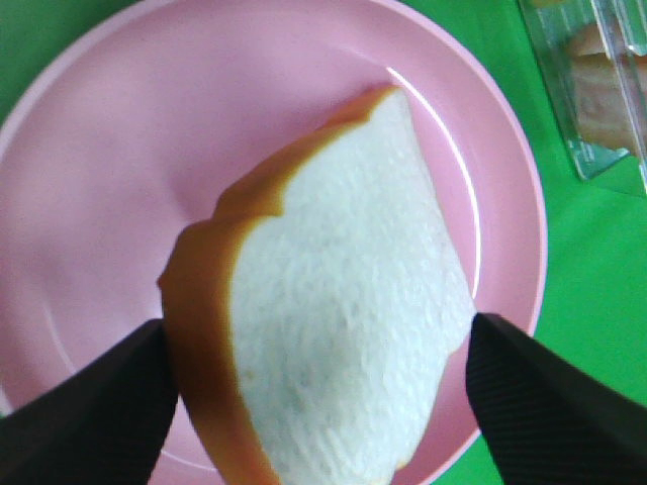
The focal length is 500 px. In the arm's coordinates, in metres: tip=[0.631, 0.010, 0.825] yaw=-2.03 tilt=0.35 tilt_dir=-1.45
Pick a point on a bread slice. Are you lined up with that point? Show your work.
Bread slice: pixel (301, 411)
Spot straight below the gripper: (255, 263)
Gap right in the image ~ -0.009 m (measured in the arm's xy plane; from this camera angle, the point appears right of the landing spot)
Gap up in the image ~ -0.008 m
Image right, in the arm's axes = (cos(yaw), sin(yaw)) = (cos(-2.03), sin(-2.03)) = (-0.443, -0.896)
Image up, in the arm's axes = (-sin(yaw), cos(yaw)) = (0.896, -0.443)
Move = gap right * image right + gap up * image up = -0.009 * (-0.443, -0.896) + (-0.008) * (0.896, -0.443) = (-0.003, 0.012) m
Goal = tip + move = (0.631, 0.010) + (-0.003, 0.012) = (0.628, 0.022) m
Distance to move = sqrt((-0.003)**2 + 0.012**2) = 0.012 m
Lined up (within 0.02 m)? 0.012 < 0.02, so yes
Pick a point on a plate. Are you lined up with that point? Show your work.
Plate: pixel (124, 141)
Spot straight below the gripper: (255, 263)
Gap right in the image ~ -0.047 m
Gap up in the image ~ 0.047 m
Image right, in the arm's axes = (cos(yaw), sin(yaw)) = (cos(-2.03), sin(-2.03)) = (-0.443, -0.896)
Image up, in the arm's axes = (-sin(yaw), cos(yaw)) = (0.896, -0.443)
Move = gap right * image right + gap up * image up = -0.047 * (-0.443, -0.896) + 0.047 * (0.896, -0.443) = (0.063, 0.021) m
Goal = tip + move = (0.631, 0.010) + (0.063, 0.021) = (0.694, 0.031) m
Distance to move = sqrt(0.063**2 + 0.021**2) = 0.066 m
Lined up (within 0.02 m)? 0.066 >= 0.02, so no
